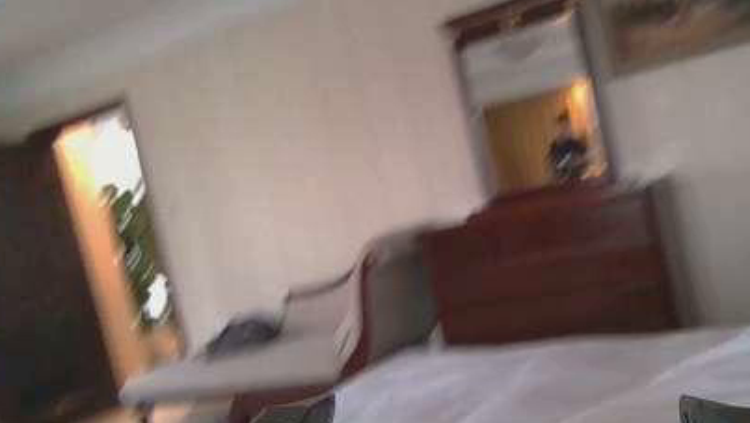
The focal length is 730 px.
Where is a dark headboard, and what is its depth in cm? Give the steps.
Position in the image: (566, 259)
Endpoints: (431, 273), (665, 255)
Apparent size = √((665 - 431)² + (273 - 255)²) = 235 px
True size ≈ 108.5 cm
Distance from the camera = focal length · true size / apparent size = 730 · 108.5 / 235 = 337.0 cm
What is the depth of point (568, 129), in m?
3.538
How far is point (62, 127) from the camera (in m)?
4.898
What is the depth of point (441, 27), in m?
3.662
